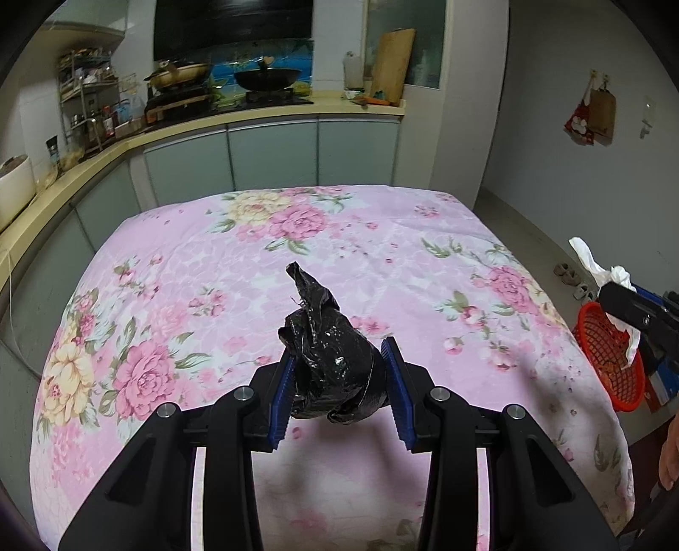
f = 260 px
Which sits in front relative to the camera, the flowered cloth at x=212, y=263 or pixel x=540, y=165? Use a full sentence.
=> Of the flowered cloth at x=212, y=263 and pixel x=540, y=165, nearest the camera position is the flowered cloth at x=212, y=263.
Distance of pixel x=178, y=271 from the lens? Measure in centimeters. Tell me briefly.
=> Pixel x=178, y=271 is at a depth of 27.2 centimeters.
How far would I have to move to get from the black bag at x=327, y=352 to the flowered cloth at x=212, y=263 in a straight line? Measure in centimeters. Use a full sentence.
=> Taking depth into account, the black bag at x=327, y=352 and the flowered cloth at x=212, y=263 are 24.9 centimeters apart.
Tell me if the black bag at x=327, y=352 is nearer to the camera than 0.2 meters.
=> Yes.
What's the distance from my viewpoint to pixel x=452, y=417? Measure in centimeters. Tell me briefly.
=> The camera is separated from pixel x=452, y=417 by 6.5 centimeters.
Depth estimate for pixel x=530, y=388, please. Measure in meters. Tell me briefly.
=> The range from the camera to pixel x=530, y=388 is 0.183 meters.
